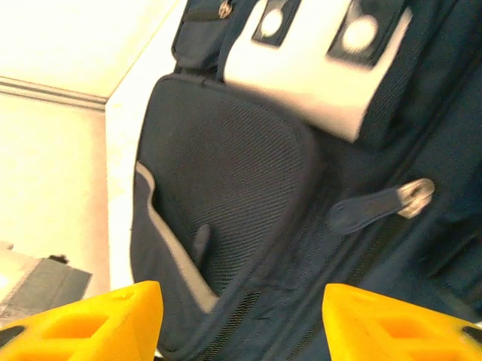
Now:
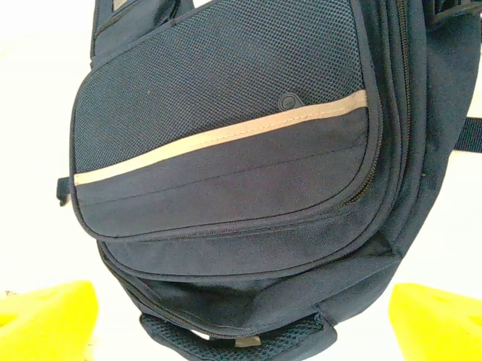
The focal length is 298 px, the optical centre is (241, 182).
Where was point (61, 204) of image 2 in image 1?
hidden
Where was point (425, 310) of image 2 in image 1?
on the gripper
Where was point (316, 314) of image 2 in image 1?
hidden
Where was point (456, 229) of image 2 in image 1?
out of view
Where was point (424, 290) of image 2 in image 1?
on the gripper
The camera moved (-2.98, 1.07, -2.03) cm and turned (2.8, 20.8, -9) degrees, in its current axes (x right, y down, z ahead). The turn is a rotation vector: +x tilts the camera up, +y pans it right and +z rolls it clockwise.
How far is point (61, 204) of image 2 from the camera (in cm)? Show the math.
Match in image 1: hidden, so can't triangulate
Depth: about 40.4 cm
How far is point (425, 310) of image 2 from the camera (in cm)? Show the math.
Match in image 1: it moves with the camera, so can't triangulate
Depth: about 7.6 cm
